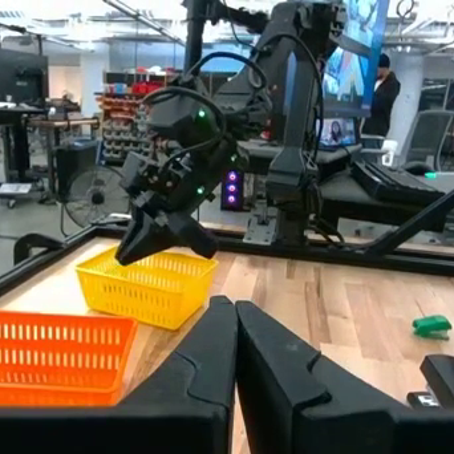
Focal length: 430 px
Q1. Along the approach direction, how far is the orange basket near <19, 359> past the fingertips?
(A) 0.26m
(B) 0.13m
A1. A

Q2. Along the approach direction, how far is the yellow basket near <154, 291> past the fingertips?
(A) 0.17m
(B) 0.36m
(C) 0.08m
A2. B

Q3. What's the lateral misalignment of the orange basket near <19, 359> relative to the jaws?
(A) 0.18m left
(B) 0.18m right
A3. A

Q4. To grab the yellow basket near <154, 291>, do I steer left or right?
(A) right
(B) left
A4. B

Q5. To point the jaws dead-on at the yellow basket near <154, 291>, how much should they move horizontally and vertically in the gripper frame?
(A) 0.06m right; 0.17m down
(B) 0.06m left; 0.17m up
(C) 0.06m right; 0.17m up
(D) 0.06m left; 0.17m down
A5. D

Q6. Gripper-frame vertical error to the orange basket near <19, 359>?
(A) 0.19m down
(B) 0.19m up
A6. A

